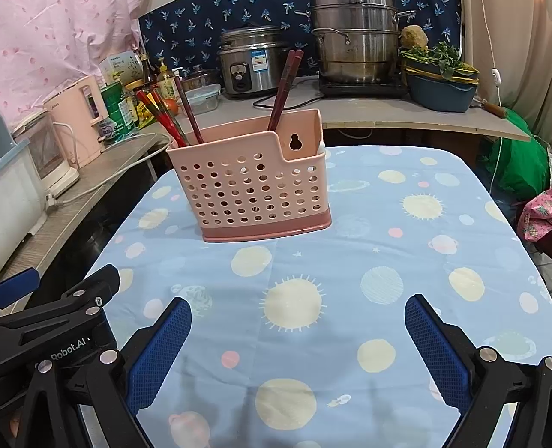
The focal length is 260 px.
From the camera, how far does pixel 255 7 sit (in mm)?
828

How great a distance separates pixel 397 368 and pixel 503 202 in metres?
0.903

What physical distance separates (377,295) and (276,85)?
0.815 metres

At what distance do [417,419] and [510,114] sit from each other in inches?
43.83

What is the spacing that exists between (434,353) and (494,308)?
0.751ft

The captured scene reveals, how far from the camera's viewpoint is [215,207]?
1.098 ft

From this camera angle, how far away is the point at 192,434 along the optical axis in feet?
0.576

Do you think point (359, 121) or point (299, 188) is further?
point (359, 121)

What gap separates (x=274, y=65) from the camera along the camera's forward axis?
791 millimetres

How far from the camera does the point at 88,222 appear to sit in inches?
22.50

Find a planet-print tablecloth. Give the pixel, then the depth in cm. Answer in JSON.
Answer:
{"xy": [340, 281], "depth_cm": 27.9}

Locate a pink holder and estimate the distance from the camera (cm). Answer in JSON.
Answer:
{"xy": [250, 186], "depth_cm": 31.0}

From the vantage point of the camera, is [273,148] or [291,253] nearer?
[273,148]

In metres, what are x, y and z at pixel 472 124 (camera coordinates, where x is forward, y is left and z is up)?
(0.520, -0.510, 0.267)

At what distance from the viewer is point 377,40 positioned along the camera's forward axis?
586 millimetres

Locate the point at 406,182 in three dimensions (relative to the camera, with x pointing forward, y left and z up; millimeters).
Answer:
(400, -214, 70)

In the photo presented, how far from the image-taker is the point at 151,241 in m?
0.399

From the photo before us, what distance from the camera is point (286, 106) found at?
2.331ft

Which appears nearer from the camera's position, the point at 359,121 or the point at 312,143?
the point at 312,143
